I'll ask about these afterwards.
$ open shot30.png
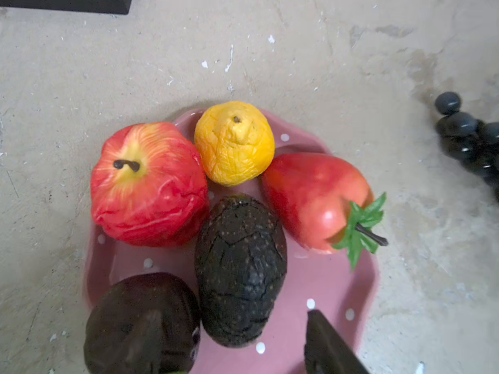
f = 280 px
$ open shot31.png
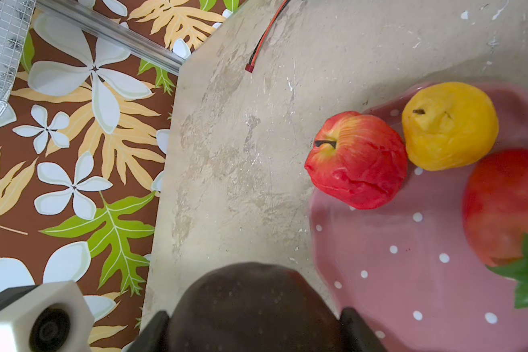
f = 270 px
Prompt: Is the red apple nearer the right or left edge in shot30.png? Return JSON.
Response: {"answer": "left"}

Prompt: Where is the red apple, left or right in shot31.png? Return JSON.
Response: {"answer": "right"}

